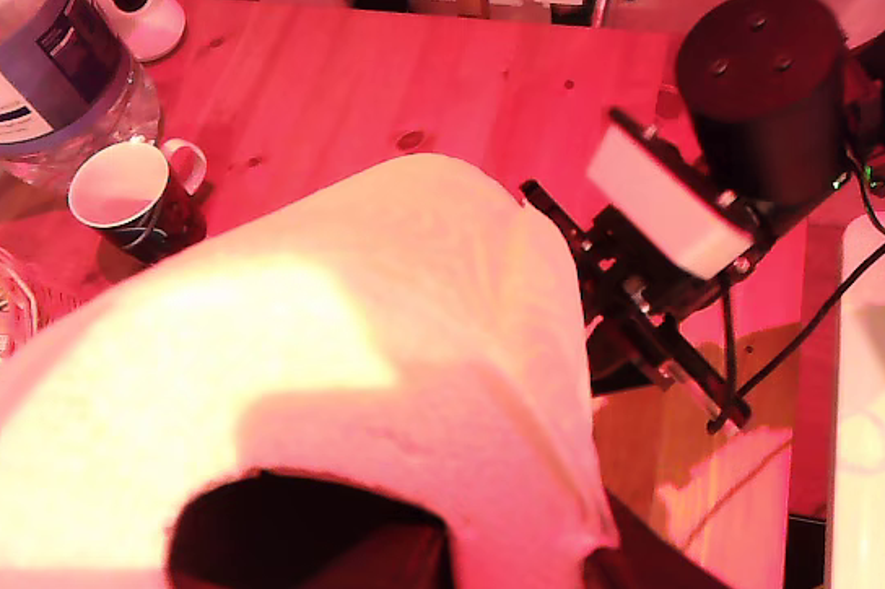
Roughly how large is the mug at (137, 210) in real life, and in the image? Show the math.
Physical span ≈ 9.8 cm
Edge pixels: (137, 137), (137, 257)
Span in the image = 257 − 137 = 120 px
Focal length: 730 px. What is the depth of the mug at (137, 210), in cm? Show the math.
Distance from the camera = focal length × physical span / span in the image = 730 × 9.8 / 120 = 59.6 cm
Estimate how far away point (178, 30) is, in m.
0.756
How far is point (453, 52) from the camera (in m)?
0.716
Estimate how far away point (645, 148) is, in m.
0.283
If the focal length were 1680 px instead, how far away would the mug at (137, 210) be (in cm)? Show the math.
Distance from the camera = focal length × physical span / span in the image = 1680 × 9.8 / 120 = 137.2 cm
